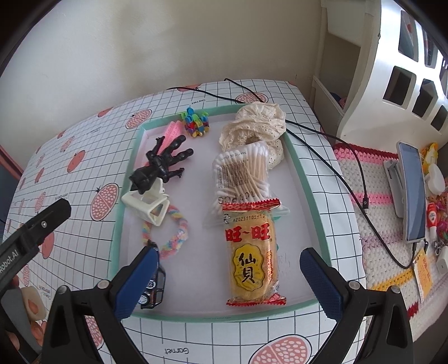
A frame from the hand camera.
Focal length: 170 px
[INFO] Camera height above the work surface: 8 inches.
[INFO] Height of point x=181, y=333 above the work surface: 0 inches.
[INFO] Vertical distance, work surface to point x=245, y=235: 2 inches.
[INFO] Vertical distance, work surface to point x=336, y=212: 0 inches.
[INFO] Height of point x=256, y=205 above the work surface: 2 inches.
